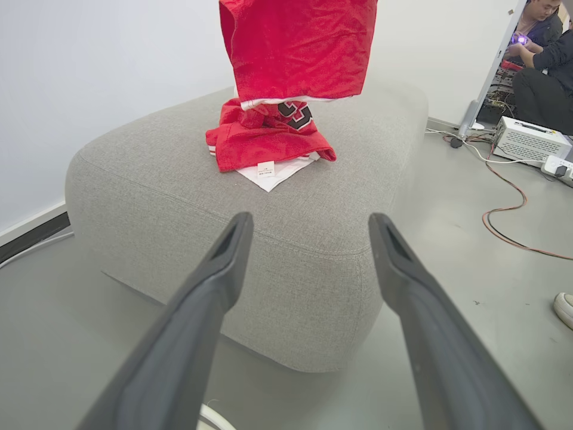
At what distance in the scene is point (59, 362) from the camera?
520mm

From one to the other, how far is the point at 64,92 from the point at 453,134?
162.4 cm

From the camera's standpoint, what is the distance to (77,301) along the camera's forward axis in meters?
0.612

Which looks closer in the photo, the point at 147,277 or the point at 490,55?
the point at 147,277

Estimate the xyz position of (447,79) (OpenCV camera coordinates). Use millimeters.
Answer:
(817, -688, 1397)

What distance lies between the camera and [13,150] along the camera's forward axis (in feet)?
1.940

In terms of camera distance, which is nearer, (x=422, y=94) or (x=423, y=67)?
(x=422, y=94)

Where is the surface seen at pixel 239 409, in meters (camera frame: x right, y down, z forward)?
(-0.078, 0.328, 0.499)

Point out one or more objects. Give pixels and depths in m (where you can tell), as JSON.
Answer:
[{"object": "hanging garment", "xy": [297, 48]}, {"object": "clothing", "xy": [268, 140], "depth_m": 0.433}]

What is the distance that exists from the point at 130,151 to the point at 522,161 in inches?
68.41

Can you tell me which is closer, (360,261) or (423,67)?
(360,261)

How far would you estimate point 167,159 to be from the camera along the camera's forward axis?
17.49 inches

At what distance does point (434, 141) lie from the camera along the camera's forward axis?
1485 mm

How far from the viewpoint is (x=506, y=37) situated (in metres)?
1.231

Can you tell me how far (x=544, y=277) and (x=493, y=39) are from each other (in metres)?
1.135

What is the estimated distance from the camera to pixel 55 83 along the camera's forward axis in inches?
23.70

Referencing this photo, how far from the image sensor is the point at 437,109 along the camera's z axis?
1480mm

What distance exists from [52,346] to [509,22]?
1958 millimetres
